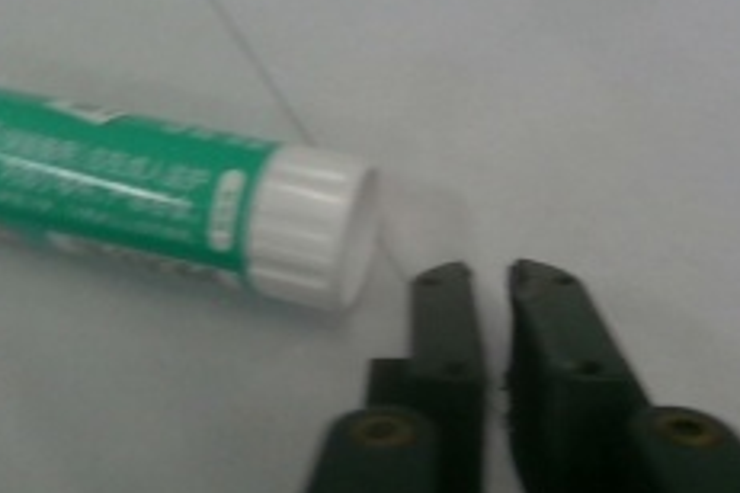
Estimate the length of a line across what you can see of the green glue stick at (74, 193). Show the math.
True size ≈ 2.3 cm
Opposite edges: (62, 248), (93, 107)
Apparent size = √((93 - 62)² + (248 - 107)²) = 144 px
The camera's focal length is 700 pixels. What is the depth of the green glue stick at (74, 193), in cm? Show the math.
Depth = focal length · true size / apparent size = 700 · 2.3 / 144 = 11.2 cm
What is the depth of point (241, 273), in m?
0.108
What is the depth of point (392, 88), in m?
0.133
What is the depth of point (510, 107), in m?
0.130
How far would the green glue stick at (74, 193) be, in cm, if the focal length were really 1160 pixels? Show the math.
Depth = focal length · true size / apparent size = 1160 · 2.3 / 144 = 18.5 cm
